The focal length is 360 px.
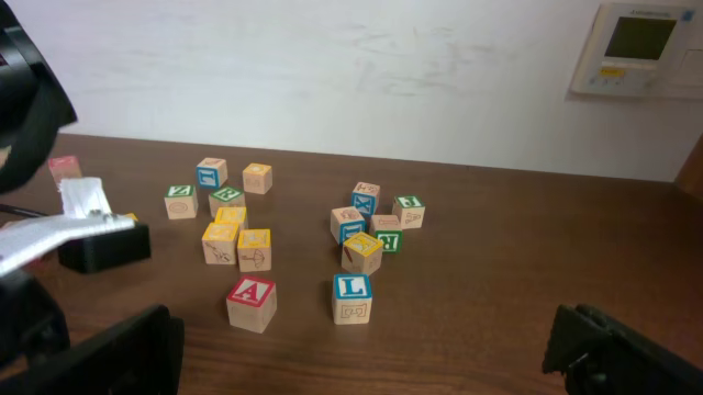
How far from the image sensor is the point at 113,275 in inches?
13.20

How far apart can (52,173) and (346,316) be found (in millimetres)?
438

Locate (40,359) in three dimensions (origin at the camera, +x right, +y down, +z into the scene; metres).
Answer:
(-0.159, 0.084, 0.182)

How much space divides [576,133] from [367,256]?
1.621ft

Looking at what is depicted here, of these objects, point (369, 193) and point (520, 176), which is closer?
point (369, 193)

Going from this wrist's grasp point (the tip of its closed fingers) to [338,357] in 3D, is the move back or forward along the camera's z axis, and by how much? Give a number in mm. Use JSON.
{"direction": "forward", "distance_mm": 183}

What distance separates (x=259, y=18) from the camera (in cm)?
53.2

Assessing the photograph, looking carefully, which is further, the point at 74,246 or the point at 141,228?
the point at 141,228

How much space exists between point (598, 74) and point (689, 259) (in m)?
0.301

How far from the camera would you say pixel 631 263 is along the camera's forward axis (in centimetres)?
42.0

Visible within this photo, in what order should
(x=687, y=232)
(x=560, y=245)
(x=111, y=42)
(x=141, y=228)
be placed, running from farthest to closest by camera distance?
(x=111, y=42) > (x=687, y=232) > (x=560, y=245) > (x=141, y=228)

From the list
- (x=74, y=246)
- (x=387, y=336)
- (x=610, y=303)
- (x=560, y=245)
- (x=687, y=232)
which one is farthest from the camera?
(x=687, y=232)

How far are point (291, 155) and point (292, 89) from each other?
0.110m

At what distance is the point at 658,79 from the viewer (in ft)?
1.857

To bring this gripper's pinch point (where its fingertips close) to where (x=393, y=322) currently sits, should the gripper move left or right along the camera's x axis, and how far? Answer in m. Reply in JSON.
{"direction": "right", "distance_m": 0.040}

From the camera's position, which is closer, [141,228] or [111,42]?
[141,228]

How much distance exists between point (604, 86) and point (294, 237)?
552mm

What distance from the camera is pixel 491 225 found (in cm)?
46.8

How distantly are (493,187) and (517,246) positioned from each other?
0.535 ft

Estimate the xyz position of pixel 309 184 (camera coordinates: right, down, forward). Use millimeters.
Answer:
(-58, -17, 526)

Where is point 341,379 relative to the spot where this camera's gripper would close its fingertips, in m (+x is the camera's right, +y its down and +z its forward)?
(-0.005, 0.100, 0.166)

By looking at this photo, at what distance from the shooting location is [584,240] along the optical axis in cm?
45.4

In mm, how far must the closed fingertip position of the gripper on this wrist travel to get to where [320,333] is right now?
217

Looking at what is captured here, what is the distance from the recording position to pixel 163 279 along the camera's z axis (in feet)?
1.106

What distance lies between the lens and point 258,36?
21.43 inches

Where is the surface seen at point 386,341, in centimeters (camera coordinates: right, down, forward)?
(3.1, 12.0, 29.3)

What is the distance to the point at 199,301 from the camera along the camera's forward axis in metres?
0.317
